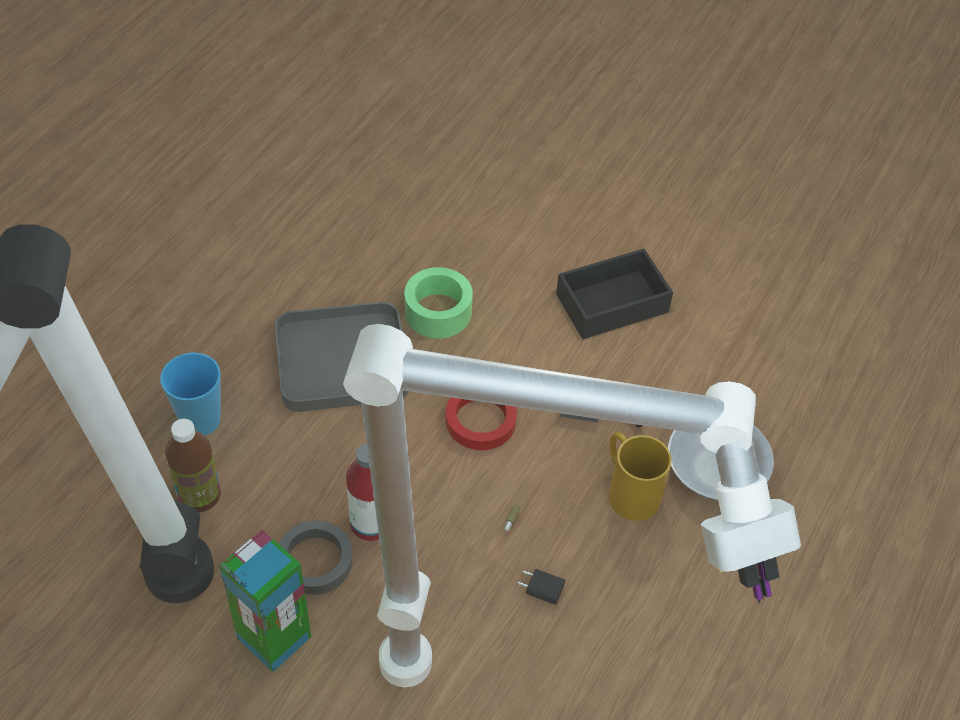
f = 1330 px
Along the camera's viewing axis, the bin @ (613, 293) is 7 ft out.
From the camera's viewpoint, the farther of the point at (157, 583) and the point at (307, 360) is the point at (307, 360).
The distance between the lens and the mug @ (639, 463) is 6 ft.
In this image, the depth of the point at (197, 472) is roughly 6 ft.
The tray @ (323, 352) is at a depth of 7 ft.
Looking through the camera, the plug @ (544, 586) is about 6 ft away.
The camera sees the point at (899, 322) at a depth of 7 ft.
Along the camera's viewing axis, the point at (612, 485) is 6 ft out.
